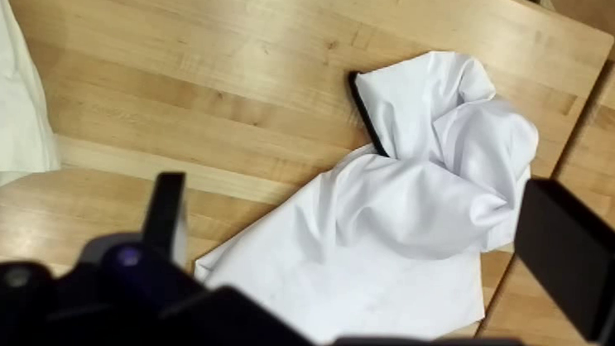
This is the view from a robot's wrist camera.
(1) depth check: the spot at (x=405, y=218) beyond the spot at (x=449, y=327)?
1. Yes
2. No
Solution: 2
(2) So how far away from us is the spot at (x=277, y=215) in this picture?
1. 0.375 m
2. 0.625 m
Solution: 2
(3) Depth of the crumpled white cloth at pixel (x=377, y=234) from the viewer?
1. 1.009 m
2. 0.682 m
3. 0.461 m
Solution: 2
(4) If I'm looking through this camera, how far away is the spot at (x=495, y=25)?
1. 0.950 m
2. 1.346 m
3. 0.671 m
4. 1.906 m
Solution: 3
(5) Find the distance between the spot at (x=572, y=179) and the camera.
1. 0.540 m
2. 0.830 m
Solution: 2
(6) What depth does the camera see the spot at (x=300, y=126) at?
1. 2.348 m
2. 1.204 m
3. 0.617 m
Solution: 3
